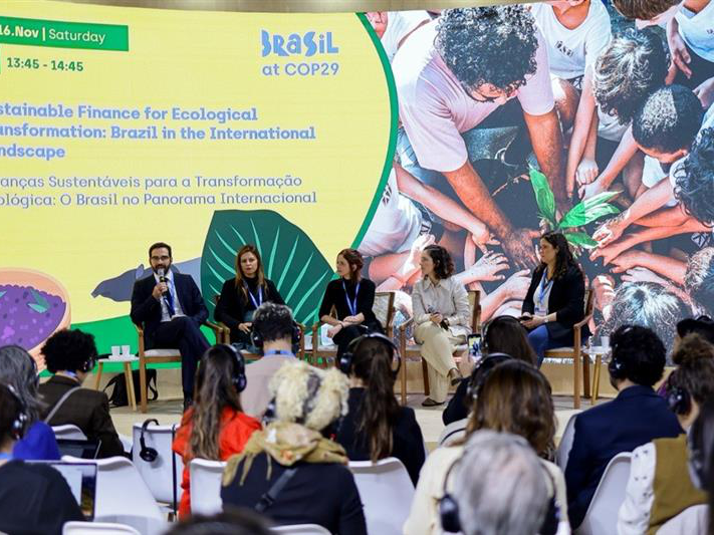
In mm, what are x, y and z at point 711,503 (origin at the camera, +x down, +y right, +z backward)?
(397, 596, -1660)

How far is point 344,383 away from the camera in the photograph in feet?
8.04

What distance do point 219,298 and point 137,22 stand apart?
7.90ft

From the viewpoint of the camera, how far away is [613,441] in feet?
9.95

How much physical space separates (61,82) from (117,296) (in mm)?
1703

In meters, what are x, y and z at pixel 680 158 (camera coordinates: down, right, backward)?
(-0.86, 2.54, -7.74)

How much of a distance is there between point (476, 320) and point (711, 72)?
267 centimetres

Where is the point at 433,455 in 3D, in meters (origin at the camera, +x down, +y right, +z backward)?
(0.44, 0.18, -2.30)

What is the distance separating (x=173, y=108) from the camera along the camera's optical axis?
7935 mm

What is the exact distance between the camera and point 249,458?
93.5 inches

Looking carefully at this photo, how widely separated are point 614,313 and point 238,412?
537cm

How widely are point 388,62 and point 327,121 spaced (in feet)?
2.26

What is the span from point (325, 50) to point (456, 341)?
271 cm

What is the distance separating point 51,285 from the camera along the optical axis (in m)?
7.61

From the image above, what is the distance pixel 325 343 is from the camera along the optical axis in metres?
7.86

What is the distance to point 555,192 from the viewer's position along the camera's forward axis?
797 centimetres

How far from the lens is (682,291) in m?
7.80

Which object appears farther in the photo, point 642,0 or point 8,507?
point 642,0

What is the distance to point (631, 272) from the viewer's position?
7.88 meters

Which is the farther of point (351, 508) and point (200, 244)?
point (200, 244)

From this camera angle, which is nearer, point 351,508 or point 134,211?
point 351,508
